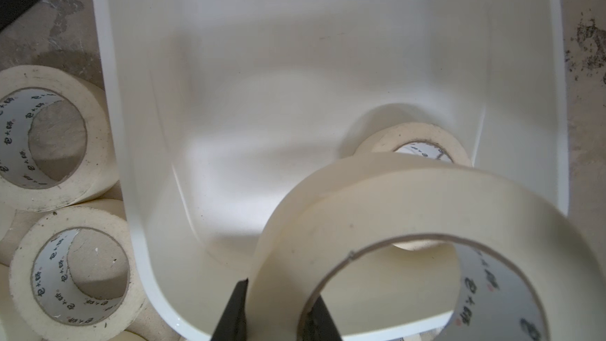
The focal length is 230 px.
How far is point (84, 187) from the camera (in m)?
0.200
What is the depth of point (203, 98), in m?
0.240
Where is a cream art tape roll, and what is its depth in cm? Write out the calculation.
Pixel: (19, 92)
Endpoints: (23, 66), (47, 210)
Apparent span = sqrt((47 - 23)^2 + (210 - 66)^2) = 146 px
Actual span: about 11.5 cm
Distance from the camera = focal length * actual span / apparent span = 230 * 11.5 / 146 = 18.1 cm
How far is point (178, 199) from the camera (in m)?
0.208
